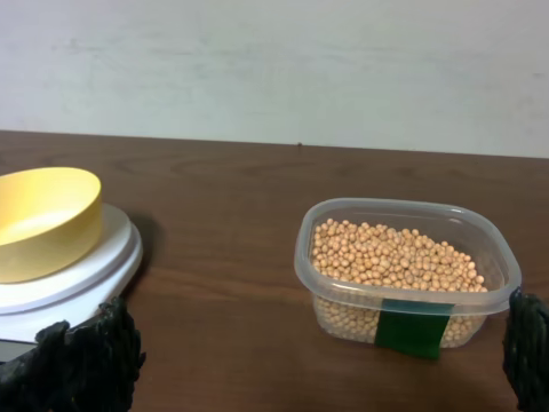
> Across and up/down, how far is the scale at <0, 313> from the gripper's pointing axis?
23.3 cm to the left, 11.6 cm down.
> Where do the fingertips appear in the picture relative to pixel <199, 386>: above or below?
Above.
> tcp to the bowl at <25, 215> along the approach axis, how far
~22.5 cm.
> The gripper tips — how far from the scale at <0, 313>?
~29.6 cm.
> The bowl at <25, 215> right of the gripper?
No.
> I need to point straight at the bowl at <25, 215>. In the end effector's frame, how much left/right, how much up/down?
26.2 cm to the left, 7.7 cm down.
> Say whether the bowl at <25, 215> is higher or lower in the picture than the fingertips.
Higher.
